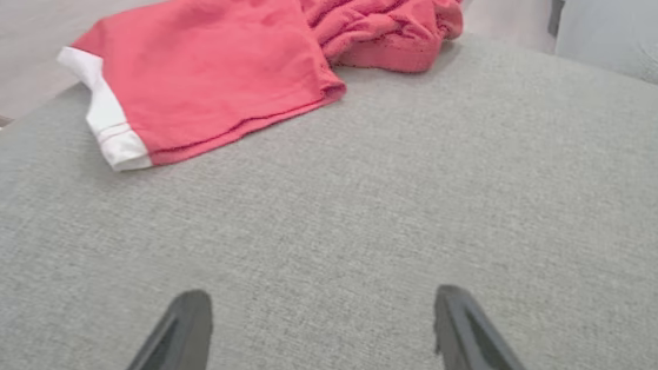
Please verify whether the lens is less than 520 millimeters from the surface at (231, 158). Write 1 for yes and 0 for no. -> 1
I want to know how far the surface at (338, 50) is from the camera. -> Roughly 377 millimeters
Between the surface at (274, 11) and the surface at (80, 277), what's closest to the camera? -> The surface at (80, 277)
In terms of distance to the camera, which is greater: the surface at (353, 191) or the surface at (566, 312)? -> The surface at (353, 191)
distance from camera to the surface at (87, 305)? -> Roughly 217 millimeters
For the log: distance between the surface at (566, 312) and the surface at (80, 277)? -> Roughly 200 millimeters
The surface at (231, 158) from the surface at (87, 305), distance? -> Roughly 106 millimeters
